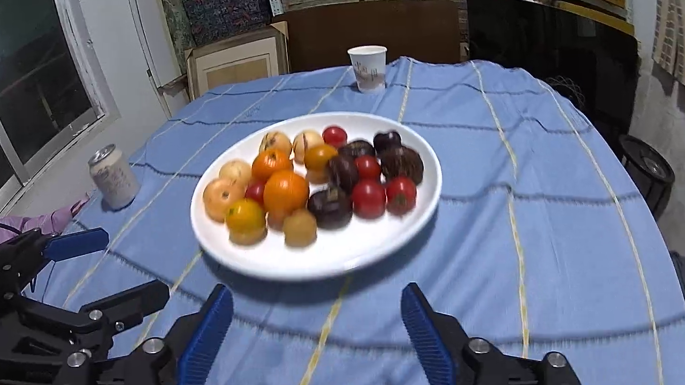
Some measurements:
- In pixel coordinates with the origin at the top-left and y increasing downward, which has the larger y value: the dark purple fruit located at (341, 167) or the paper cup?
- the dark purple fruit
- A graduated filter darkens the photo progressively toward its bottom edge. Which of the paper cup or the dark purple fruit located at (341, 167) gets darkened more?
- the dark purple fruit
